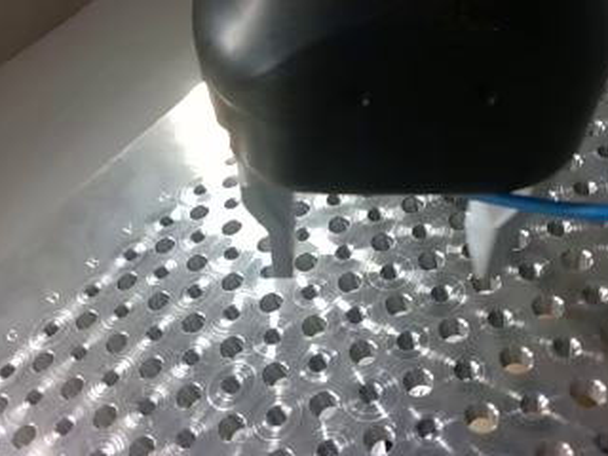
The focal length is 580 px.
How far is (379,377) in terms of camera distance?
169 millimetres

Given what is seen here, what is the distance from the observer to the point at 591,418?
0.14 meters

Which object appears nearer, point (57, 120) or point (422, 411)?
point (422, 411)

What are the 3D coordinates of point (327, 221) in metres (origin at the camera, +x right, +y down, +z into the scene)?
(0.009, -0.003, 0.220)

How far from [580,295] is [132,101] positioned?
1770 mm

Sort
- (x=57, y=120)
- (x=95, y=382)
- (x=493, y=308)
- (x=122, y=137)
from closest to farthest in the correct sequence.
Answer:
(x=493, y=308)
(x=95, y=382)
(x=122, y=137)
(x=57, y=120)

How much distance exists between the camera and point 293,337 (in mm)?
188

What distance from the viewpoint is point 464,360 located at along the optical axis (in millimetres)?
165

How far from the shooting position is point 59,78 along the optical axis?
2042 mm

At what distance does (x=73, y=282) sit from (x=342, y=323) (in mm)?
117

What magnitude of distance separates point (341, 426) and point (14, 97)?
2.17 m

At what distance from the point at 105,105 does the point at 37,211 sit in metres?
0.45

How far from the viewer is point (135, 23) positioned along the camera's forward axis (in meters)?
2.18

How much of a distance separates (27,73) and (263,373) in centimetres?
227.0

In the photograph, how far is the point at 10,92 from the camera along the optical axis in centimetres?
208.0

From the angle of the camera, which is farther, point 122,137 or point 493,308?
point 122,137

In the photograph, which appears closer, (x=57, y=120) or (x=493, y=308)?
(x=493, y=308)

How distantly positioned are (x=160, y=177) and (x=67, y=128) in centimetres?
166.9

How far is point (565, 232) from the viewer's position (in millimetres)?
184

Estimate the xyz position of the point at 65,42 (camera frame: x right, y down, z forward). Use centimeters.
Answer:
(-88.4, -68.8, 224.1)

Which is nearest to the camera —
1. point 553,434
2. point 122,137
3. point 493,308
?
point 553,434

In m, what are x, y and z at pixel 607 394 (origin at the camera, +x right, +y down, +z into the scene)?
(0.080, 0.044, 0.146)

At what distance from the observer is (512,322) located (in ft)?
0.55
